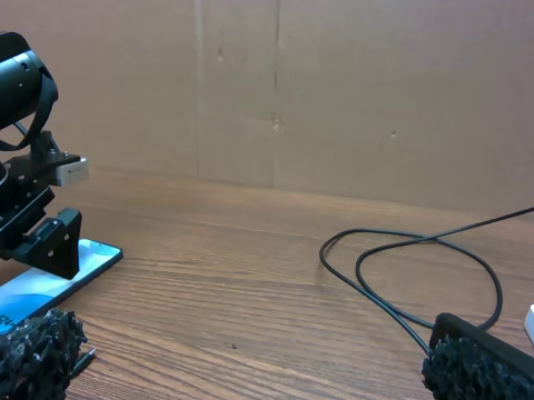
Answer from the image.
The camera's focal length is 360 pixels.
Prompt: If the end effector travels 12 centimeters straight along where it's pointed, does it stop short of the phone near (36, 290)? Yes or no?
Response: yes

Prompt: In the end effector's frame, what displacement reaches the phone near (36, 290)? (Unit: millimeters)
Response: You'd move 238 millimeters to the left, 179 millimeters down and 235 millimeters forward.

